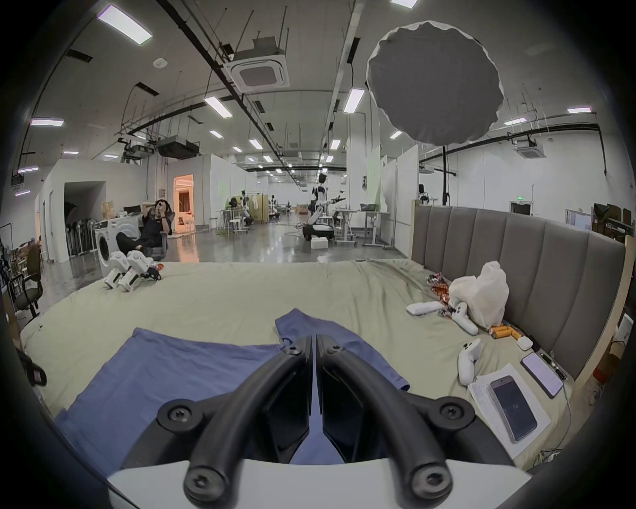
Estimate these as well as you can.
Q: Can you tell me whether the spot at pixel (215, 130) or the spot at pixel (158, 206) is closer to the camera?
A: the spot at pixel (158, 206)
Q: Is the spot at pixel (415, 384) more distant from the camera than 10 centimetres?
A: yep
Q: Which is nearer in depth, the spot at pixel (334, 111) or the spot at pixel (243, 179)?
A: the spot at pixel (334, 111)
Q: How far is the spot at pixel (215, 200) from where the picture was taken?
A: 593 centimetres
Q: What is the distance between the camera and the spot at pixel (333, 239)?
A: 412 centimetres
Q: I want to know how far the spot at pixel (334, 111) is from the spot at pixel (333, 239).
A: 472 centimetres
